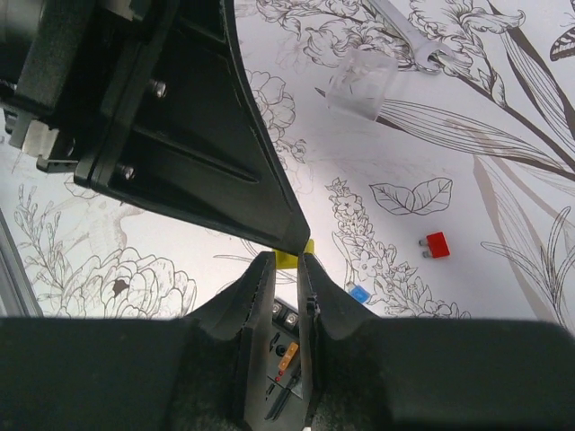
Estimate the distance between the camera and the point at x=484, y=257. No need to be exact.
10in
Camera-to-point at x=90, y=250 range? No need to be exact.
13in
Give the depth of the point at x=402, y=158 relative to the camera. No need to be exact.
12in
